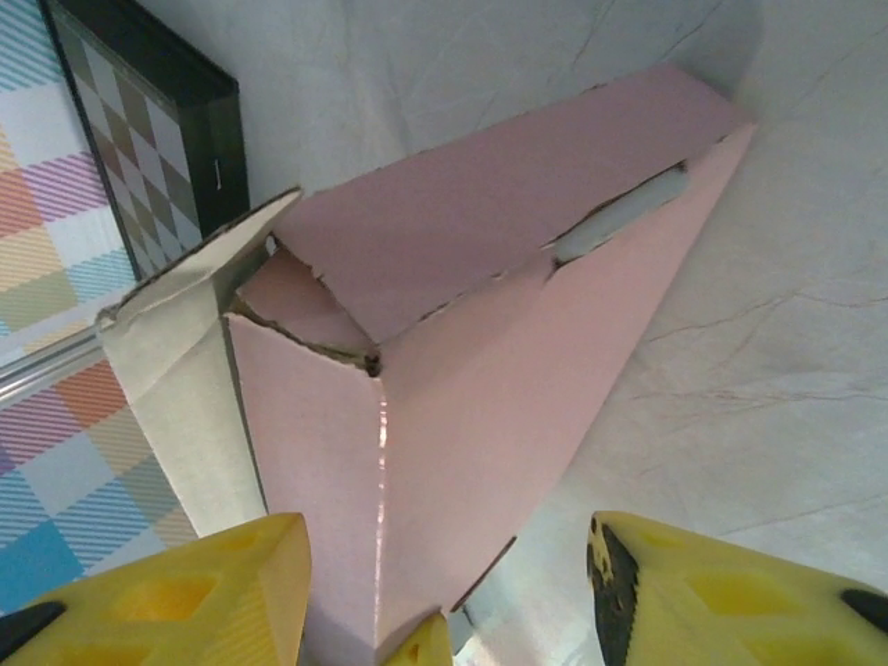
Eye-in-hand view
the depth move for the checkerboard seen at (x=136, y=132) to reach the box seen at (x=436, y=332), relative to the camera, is closer
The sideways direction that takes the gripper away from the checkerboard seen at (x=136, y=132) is right.
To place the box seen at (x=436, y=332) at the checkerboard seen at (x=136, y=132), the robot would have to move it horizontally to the left in the image.
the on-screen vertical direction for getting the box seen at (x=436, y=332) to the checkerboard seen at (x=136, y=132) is up
